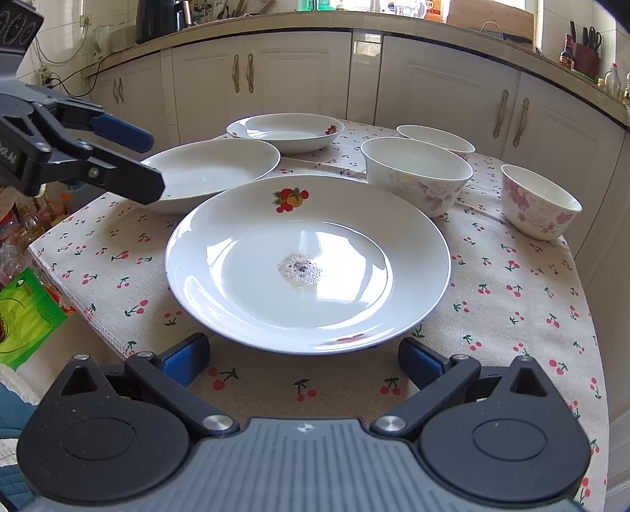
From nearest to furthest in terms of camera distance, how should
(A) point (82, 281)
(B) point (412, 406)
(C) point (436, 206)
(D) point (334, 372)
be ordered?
(B) point (412, 406)
(D) point (334, 372)
(A) point (82, 281)
(C) point (436, 206)

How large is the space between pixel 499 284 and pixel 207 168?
0.339 meters

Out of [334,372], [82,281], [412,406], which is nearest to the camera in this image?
[412,406]

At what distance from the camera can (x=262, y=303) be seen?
173 mm

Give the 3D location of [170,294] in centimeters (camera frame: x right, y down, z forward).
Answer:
(-9.1, 1.6, 18.4)

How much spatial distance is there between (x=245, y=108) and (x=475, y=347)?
101.0cm

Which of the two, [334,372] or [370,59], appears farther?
[370,59]

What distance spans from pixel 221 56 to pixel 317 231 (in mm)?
955

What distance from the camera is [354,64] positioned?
0.664 meters

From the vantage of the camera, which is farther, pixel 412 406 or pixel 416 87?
pixel 416 87

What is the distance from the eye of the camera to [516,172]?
27.7 cm

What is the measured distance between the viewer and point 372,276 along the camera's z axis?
0.191 m

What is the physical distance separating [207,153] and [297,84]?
0.604 metres

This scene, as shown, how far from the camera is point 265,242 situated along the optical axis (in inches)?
8.67

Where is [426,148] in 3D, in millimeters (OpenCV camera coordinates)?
(133, -132, 282)

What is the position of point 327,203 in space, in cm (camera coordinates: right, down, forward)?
(1.9, -5.6, 24.7)

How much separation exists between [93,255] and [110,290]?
0.065 metres

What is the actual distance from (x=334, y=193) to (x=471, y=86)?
0.651m

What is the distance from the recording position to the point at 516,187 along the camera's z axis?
0.229 meters

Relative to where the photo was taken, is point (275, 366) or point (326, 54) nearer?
point (275, 366)

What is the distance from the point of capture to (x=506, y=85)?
50.4 centimetres

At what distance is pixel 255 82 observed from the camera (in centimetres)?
81.9

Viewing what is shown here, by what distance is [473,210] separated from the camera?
0.282 metres
